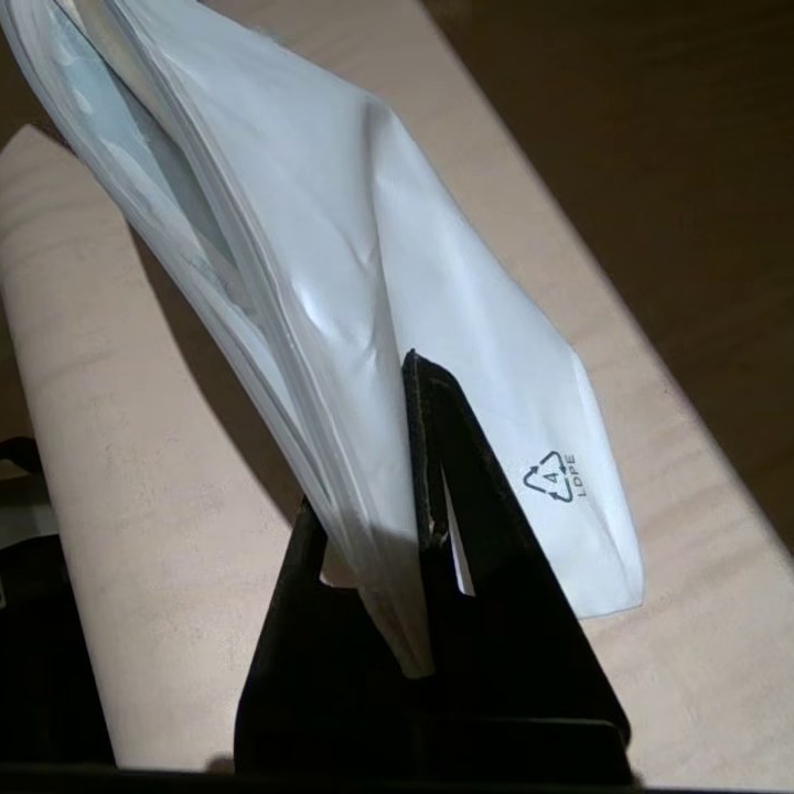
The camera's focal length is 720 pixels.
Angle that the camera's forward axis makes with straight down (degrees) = 23
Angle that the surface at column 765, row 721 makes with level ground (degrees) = 0
